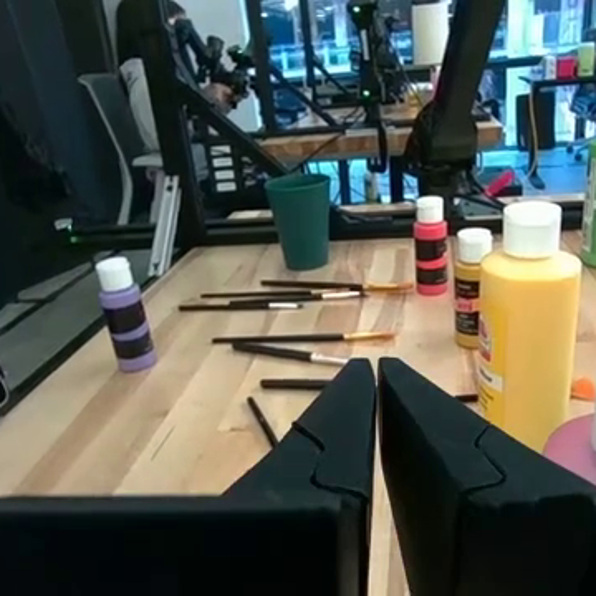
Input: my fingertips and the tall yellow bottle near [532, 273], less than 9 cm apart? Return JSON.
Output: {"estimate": false}
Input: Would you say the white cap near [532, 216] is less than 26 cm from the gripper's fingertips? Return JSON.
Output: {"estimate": true}
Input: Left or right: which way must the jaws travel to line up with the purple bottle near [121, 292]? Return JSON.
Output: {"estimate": "left"}
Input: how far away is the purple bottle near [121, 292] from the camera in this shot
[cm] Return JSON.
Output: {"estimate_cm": 45.7}
